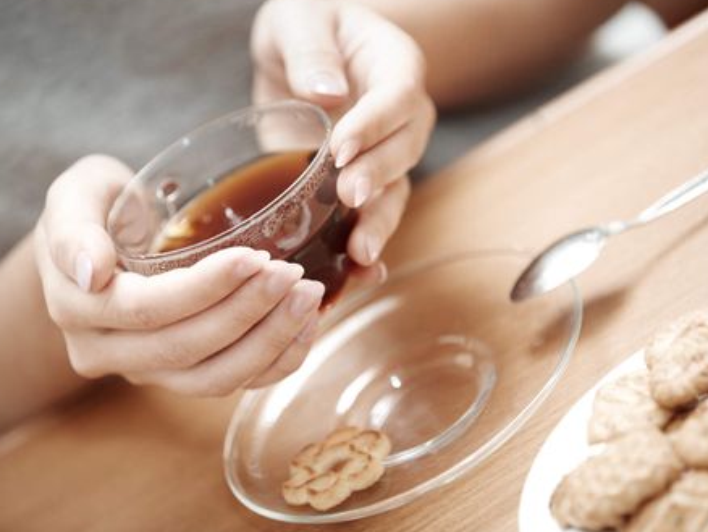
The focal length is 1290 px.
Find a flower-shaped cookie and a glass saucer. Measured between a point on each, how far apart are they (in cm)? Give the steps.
Flower-shaped cookie: at (335, 468), depth ~ 47.7 cm
Glass saucer: at (411, 382), depth ~ 50.7 cm
Difference in the image plane ~ 4.1 cm
Depth difference = 50.7 - 47.7 = 3.0 cm
Straight-line distance = sqrt(difference in the image plane**2 + depth difference**2) = sqrt(4.1**2 + 3.0**2) = 5.1 cm
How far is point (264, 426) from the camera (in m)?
0.526
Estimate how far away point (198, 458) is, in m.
0.537
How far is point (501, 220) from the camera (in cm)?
58.2
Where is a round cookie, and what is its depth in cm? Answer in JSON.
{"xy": [615, 481], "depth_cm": 38.6}
